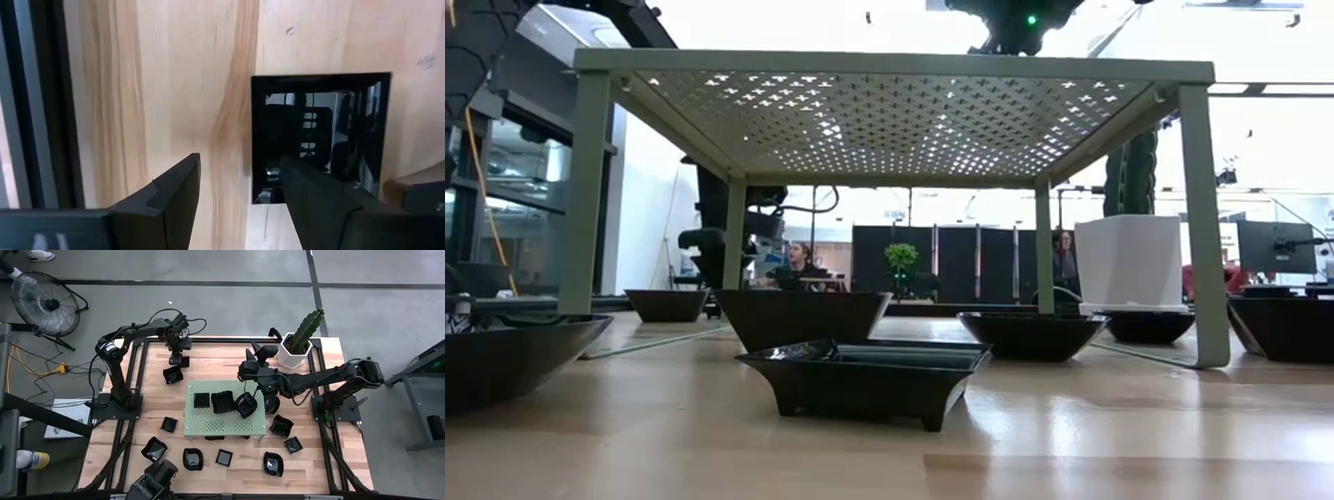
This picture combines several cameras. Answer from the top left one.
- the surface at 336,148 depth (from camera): 12 centimetres
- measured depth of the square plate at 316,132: 12 centimetres
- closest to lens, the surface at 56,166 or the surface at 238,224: The surface at 56,166
